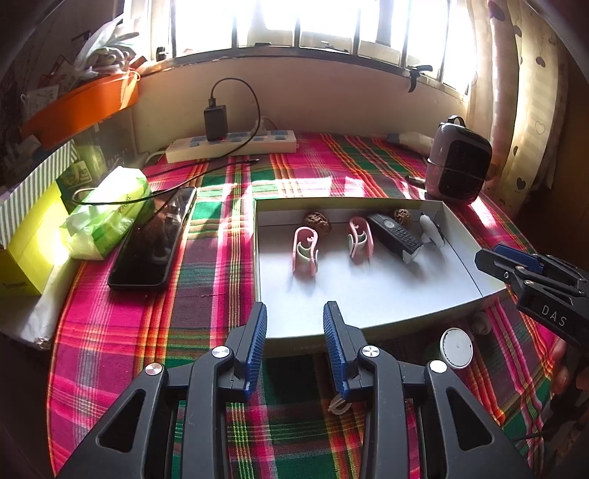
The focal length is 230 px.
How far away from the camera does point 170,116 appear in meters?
0.400

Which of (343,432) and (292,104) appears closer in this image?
(343,432)

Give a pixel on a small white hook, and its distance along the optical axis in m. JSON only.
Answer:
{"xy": [338, 405], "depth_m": 0.125}

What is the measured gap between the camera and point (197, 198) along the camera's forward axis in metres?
0.282

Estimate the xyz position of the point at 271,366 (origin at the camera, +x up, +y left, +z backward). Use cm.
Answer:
(-8.2, 1.7, -14.6)

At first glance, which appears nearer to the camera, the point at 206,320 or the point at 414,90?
the point at 206,320

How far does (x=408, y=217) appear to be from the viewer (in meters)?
0.230

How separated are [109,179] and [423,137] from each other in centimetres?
63.0

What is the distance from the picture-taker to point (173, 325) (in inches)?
6.32

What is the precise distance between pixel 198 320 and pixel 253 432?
0.321 feet

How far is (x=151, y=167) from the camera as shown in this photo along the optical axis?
1.209ft

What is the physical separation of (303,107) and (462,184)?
0.381 metres

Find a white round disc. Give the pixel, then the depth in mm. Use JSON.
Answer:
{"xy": [455, 348], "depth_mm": 123}

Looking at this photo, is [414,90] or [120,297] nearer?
[120,297]

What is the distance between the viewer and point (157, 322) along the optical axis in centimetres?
16.0

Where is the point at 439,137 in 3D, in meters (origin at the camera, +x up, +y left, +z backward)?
(0.172, -0.223, -0.264)

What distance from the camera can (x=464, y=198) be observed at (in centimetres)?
30.2

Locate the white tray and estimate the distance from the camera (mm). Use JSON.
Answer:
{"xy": [368, 317], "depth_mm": 175}

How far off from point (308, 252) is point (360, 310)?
6.8cm

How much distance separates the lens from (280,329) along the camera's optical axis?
0.164 meters
